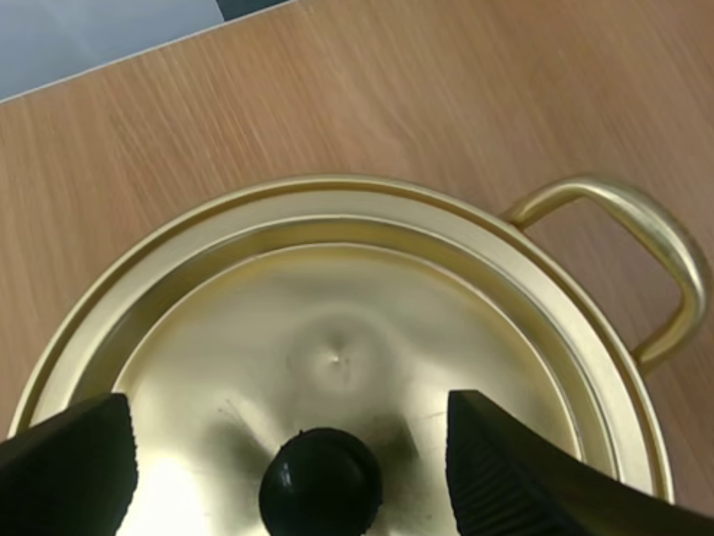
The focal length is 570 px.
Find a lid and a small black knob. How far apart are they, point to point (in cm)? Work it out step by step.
Lid: pixel (299, 305), depth ≈ 16.2 cm
Small black knob: pixel (321, 481), depth ≈ 11.8 cm
Gap across the image ≈ 3.6 cm
Depth gap = 16.2 − 11.8 = 4.4 cm
Straight-line distance = √(gap across the image² + depth gap²) = √(3.6² + 4.4²) = 5.7 cm
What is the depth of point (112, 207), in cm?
23.9
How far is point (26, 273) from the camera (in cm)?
23.4
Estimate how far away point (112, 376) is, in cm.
15.8
